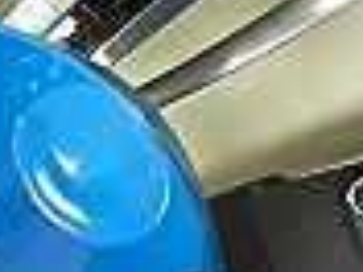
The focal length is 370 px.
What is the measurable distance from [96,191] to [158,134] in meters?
0.099

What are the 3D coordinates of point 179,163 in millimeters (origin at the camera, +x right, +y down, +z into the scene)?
(-1, 9, 120)

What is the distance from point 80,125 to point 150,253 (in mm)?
75

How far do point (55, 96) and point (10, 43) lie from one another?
0.041m

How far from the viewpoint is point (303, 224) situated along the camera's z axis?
0.568 m

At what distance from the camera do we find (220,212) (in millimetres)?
708

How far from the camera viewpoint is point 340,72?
804 millimetres

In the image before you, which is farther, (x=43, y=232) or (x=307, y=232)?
(x=307, y=232)

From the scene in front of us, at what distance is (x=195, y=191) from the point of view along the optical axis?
12.4 cm

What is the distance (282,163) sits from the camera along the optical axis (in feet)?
2.868

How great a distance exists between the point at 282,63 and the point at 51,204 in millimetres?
748

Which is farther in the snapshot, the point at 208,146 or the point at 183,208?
the point at 208,146

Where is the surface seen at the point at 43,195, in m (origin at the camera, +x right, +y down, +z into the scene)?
(-0.082, 0.035, 0.215)

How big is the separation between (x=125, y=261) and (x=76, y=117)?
8.0 centimetres

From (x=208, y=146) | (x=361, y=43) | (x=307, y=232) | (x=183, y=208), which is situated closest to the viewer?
(x=183, y=208)

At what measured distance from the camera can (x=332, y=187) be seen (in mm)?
548

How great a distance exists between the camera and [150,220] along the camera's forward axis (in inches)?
7.53

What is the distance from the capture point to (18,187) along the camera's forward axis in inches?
8.37

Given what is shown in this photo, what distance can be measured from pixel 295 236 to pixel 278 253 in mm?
38

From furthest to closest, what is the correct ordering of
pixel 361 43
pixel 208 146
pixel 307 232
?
1. pixel 208 146
2. pixel 361 43
3. pixel 307 232

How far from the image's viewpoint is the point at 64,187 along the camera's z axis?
0.694 feet

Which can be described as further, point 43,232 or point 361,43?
point 361,43

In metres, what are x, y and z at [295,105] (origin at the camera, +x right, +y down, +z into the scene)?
(0.251, -0.070, 0.854)
